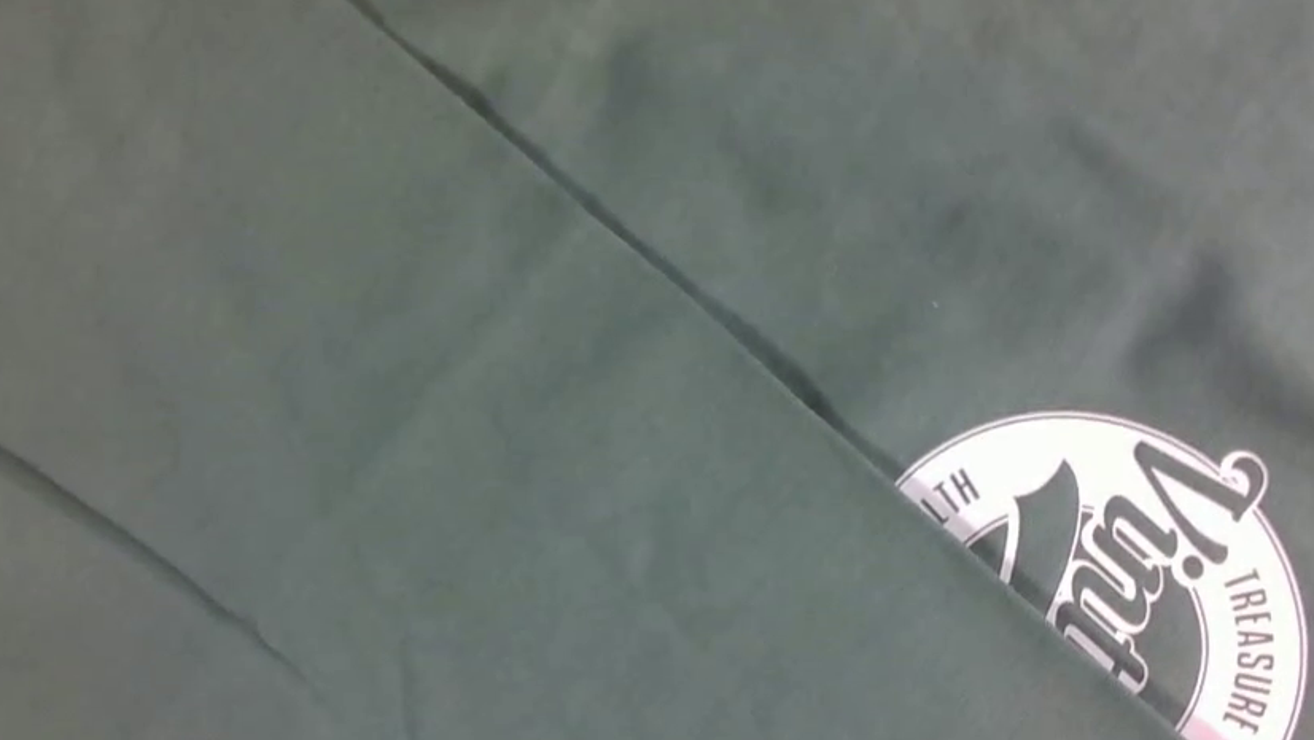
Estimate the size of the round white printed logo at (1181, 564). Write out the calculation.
Physical size ≈ 6.8 cm
Edge pixels: (1005, 417), (1309, 672)
Size in the image = sqrt((1309 - 1005)^2 + (672 - 417)^2) = 397 px
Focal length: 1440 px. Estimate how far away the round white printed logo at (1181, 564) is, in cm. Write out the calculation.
Depth = focal length * physical size / size in the image = 1440 * 6.8 / 397 = 24.7 cm
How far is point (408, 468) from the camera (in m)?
0.270
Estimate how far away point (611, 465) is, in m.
0.267
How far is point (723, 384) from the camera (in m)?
0.265
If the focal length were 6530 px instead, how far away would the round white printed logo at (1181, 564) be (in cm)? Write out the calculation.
Depth = focal length * physical size / size in the image = 6530 * 6.8 / 397 = 111.8 cm
